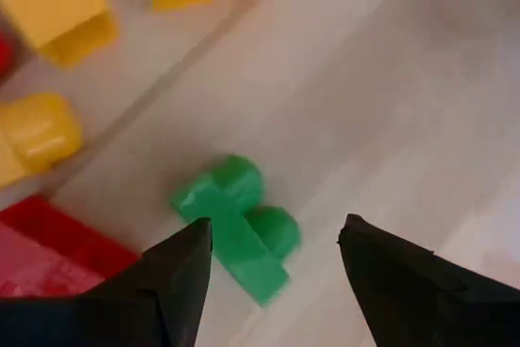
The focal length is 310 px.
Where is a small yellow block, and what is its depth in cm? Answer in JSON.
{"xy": [66, 28], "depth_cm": 11.1}
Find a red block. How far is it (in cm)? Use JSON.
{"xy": [41, 255], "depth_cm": 11.4}
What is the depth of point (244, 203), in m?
0.147
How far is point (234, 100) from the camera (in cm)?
16.1
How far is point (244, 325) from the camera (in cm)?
17.4
